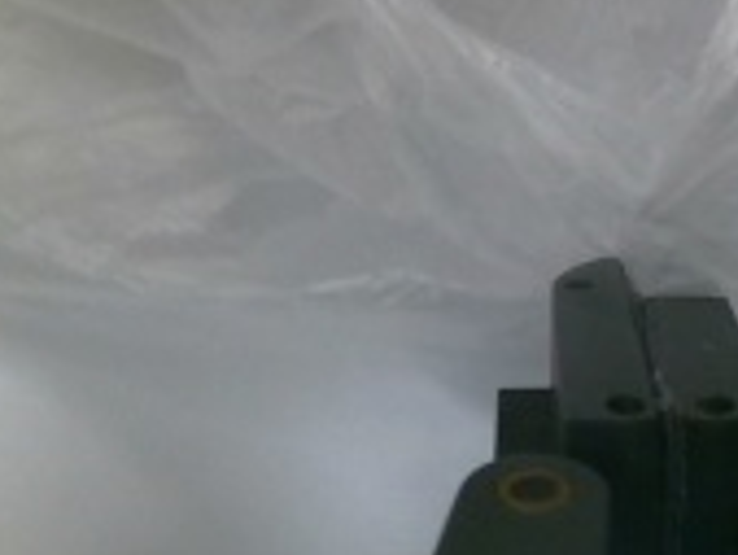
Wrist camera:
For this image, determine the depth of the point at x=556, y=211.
12.6 centimetres, roughly.
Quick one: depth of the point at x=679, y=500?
I'd estimate 7.5 centimetres.
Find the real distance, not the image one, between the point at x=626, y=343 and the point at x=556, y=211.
Looks like 4.2 centimetres.
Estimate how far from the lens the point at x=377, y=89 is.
It's roughly 14.2 centimetres from the lens.
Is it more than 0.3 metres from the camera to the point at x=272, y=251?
No.
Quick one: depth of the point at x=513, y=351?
The camera is 13.9 centimetres from the point at x=513, y=351.
